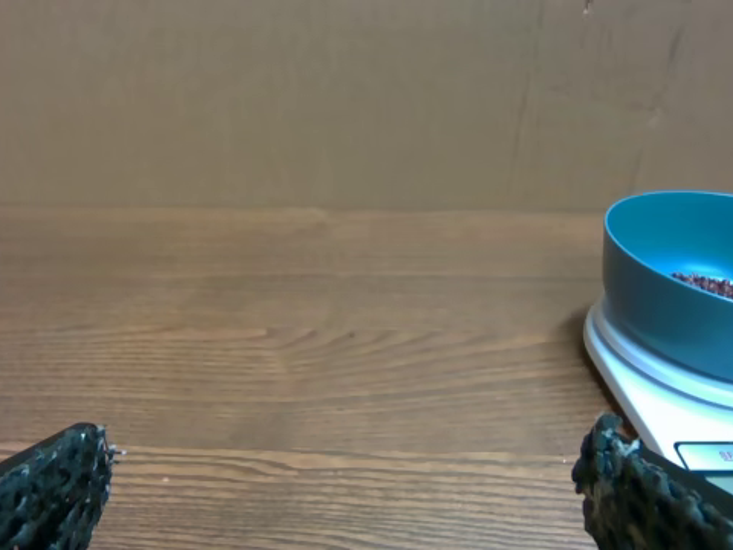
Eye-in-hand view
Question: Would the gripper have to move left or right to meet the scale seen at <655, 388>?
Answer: Right.

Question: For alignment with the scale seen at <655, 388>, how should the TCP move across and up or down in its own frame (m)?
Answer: 0.191 m to the right, 0.127 m down.

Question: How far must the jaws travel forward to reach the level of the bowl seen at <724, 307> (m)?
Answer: 0.153 m.

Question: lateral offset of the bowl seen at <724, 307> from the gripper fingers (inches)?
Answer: 7.7 in to the right.

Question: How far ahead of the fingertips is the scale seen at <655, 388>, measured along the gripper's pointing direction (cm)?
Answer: 17.6 cm.

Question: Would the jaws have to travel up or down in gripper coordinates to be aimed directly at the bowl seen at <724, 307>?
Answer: Down.

